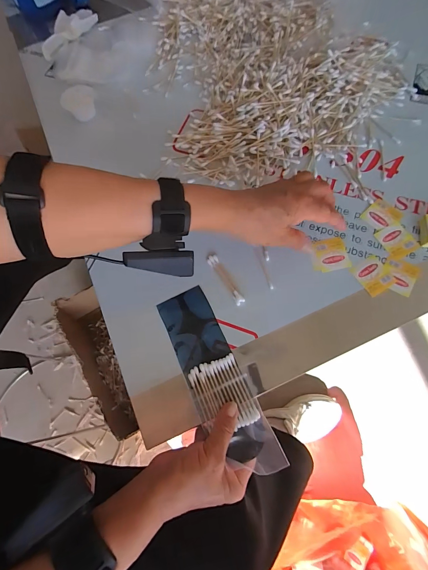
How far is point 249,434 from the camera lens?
0.30m

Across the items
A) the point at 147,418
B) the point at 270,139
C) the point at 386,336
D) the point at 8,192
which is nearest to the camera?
the point at 8,192

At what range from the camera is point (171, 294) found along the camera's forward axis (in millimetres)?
366

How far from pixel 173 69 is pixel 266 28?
6.82 inches

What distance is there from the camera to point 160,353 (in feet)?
1.13

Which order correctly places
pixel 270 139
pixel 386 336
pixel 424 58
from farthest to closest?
pixel 386 336
pixel 424 58
pixel 270 139

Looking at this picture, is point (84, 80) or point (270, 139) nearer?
point (270, 139)

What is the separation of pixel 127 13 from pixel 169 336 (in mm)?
613

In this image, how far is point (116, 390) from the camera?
0.69 metres

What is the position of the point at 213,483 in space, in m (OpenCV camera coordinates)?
(-0.001, 0.179, 0.261)

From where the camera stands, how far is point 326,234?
1.253 ft

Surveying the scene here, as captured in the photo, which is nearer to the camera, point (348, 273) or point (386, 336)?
point (348, 273)

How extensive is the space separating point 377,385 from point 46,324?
0.91 m

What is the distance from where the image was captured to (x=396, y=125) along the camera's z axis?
430mm

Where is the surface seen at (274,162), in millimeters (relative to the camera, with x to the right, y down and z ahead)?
(87, -176, 419)

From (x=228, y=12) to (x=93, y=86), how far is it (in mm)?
267

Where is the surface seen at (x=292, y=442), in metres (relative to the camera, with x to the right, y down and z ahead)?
(0.146, 0.293, 0.539)

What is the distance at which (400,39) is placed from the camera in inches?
19.42

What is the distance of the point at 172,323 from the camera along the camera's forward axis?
1.163ft

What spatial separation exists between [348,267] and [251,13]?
1.568ft

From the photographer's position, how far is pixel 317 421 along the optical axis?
67.9 cm

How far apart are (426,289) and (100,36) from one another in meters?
0.69

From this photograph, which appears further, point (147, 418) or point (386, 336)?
point (386, 336)
